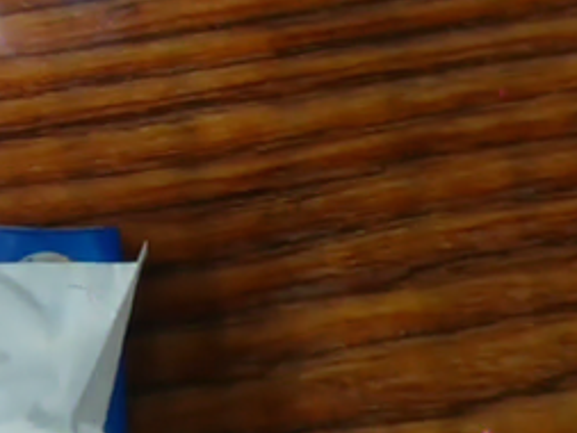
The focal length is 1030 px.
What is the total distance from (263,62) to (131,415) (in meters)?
0.14

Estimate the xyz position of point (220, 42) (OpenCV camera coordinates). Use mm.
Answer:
(-25, -64, 375)

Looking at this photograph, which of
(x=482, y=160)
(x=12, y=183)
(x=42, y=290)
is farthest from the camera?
(x=482, y=160)

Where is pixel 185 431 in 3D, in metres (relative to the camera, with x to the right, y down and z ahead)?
(-0.036, 0.075, 0.361)

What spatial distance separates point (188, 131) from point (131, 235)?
4.3 cm

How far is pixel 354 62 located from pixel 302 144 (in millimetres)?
36

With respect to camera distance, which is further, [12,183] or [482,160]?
[482,160]

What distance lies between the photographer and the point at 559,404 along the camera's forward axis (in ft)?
1.25

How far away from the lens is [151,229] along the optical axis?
1.199 feet

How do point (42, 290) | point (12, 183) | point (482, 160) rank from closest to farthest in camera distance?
point (42, 290) < point (12, 183) < point (482, 160)

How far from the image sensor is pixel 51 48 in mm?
366

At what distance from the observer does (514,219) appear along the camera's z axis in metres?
0.38

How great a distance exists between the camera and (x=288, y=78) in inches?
14.86

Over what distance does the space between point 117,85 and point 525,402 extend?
18.2cm

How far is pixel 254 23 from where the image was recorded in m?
0.38

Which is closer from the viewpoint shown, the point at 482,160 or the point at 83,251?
the point at 83,251

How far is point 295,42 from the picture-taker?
0.38m

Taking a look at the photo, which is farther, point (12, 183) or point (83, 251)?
point (12, 183)

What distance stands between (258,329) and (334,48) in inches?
4.16

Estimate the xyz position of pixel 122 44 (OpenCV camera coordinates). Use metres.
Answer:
(-0.060, -0.063, 0.370)

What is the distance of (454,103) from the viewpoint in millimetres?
385

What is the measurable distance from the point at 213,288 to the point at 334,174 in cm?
6.0

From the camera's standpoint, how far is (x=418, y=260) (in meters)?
0.38
